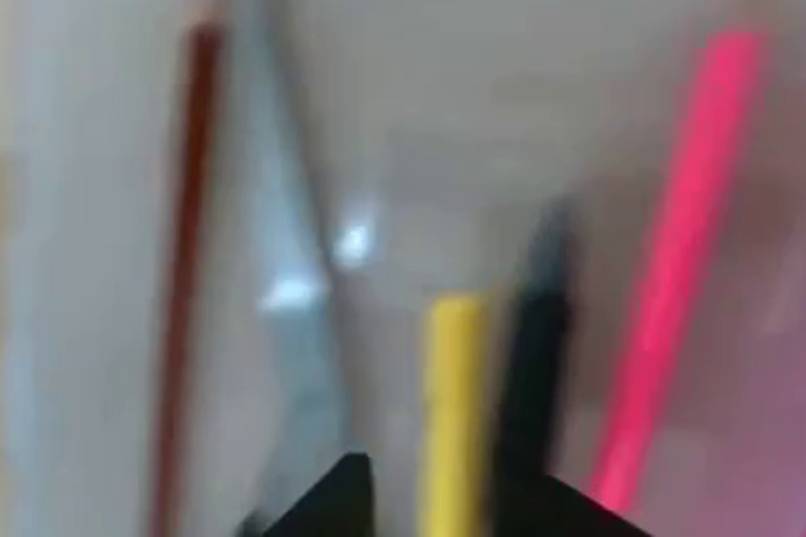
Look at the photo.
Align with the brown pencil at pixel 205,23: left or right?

left

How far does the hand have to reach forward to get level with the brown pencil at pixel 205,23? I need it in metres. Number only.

0.053

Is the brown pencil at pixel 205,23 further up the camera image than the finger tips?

yes

